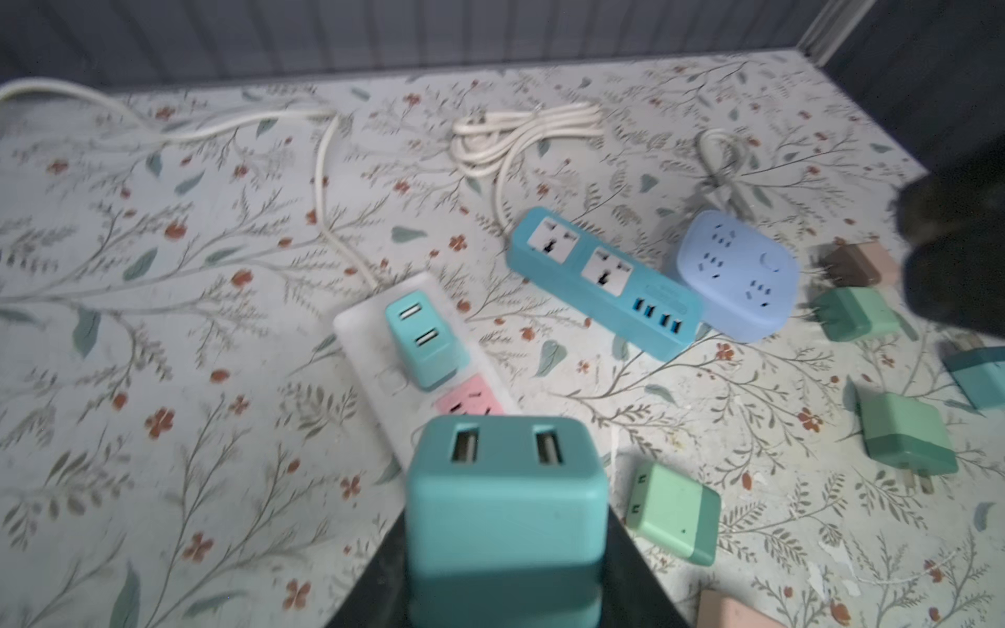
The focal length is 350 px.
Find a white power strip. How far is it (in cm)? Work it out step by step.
Location: (403, 406)
Opposite edges: (365, 396), (476, 339)
Apparent span = √((476 - 365)² + (396 - 339)²) = 125 px
Actual span ≈ 7.7 cm
Distance from the camera = focal length × actual span / apparent span = 350 × 7.7 / 125 = 21.6 cm
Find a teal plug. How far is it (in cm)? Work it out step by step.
Location: (507, 480)
Opposite edges: (405, 522), (606, 522)
Apparent span = 606 - 405 = 201 px
Actual span ≈ 3.9 cm
Distance from the camera = focal length × actual span / apparent span = 350 × 3.9 / 201 = 6.8 cm
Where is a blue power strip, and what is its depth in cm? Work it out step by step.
Location: (636, 302)
Opposite edges: (514, 230), (695, 336)
Apparent span = √((695 - 514)² + (336 - 230)²) = 210 px
Actual span ≈ 15.8 cm
Distance from the camera = focal length × actual span / apparent span = 350 × 15.8 / 210 = 26.3 cm
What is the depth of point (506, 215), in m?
0.338
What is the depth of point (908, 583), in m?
0.232
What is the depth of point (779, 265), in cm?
30.7
